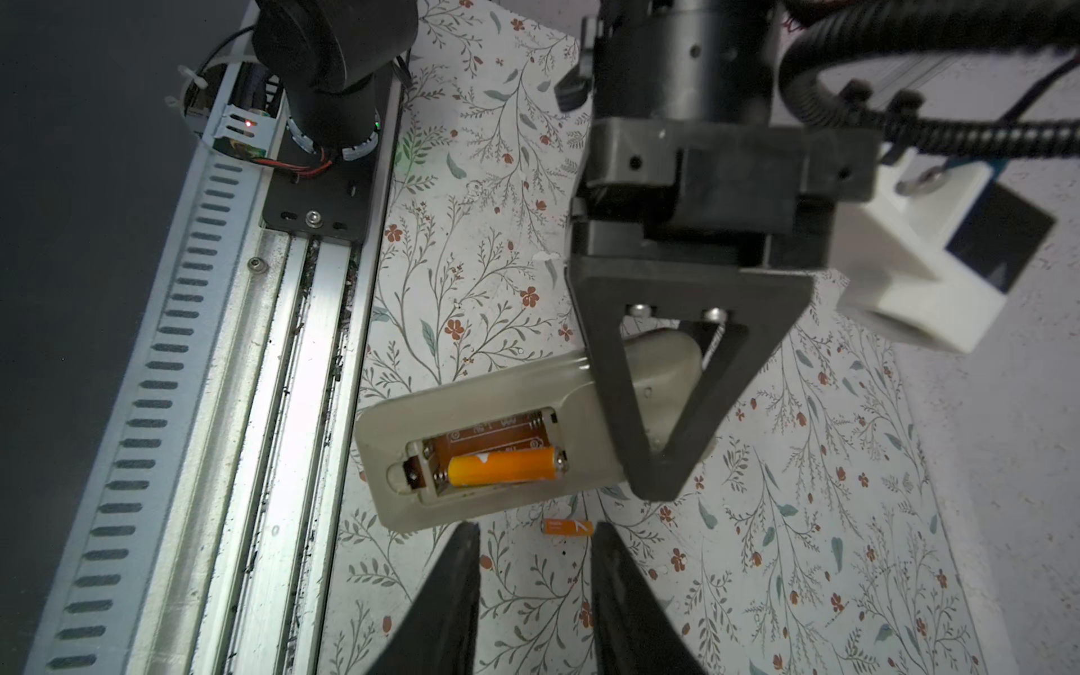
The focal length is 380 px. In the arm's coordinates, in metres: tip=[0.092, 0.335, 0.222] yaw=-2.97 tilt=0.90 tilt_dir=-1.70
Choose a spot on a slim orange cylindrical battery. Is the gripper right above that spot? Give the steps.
Slim orange cylindrical battery: pixel (512, 465)
Where the gripper would land: (430, 508)
Gap right in the picture ≈ 0.001 m
Gap up in the picture ≈ 0.018 m
Picture right, in the arm's axes = (cos(yaw), sin(yaw)) = (cos(-2.97), sin(-2.97)) = (-0.985, -0.171)
Picture up, in the arm's axes = (-sin(yaw), cos(yaw)) = (0.171, -0.985)
Move = gap right × picture right + gap up × picture up = 0.001 × (-0.985, -0.171) + 0.018 × (0.171, -0.985) = (0.002, -0.018) m
Target = tip + move = (0.092, 0.335) + (0.002, -0.018) = (0.094, 0.317) m
Length of the move = √(0.002² + (-0.018)²) = 0.018 m
Lined up (within 0.02 m)? 0.018 < 0.02, so yes
